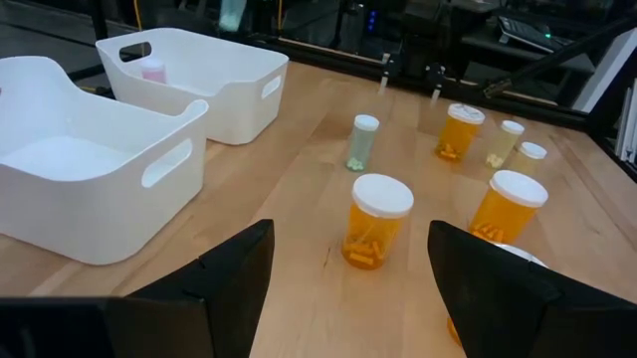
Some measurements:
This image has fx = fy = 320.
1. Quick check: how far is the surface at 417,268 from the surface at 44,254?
roughly 286 mm
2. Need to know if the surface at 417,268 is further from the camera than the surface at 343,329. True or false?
true
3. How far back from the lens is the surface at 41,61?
roughly 292 mm
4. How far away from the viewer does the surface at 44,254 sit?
roughly 228 mm
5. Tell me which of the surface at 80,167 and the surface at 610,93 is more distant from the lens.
the surface at 610,93
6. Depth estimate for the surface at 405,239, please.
roughly 305 mm
